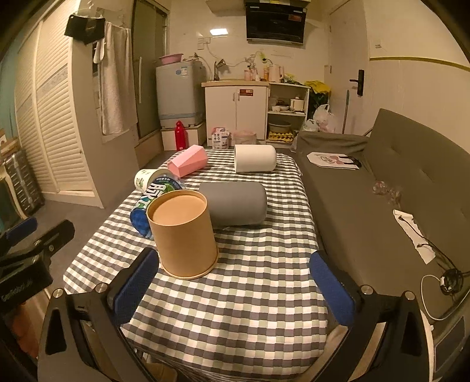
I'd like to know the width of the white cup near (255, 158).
Edge to edge, the white cup near (255, 158) spans 69 millimetres.
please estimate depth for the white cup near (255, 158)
The camera sees the white cup near (255, 158) at a depth of 426 millimetres.
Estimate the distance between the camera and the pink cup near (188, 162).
The distance between the camera and the pink cup near (188, 162) comes out to 424 millimetres.
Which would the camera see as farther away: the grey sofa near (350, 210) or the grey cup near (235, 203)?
Out of the grey sofa near (350, 210) and the grey cup near (235, 203), the one further from the camera is the grey sofa.
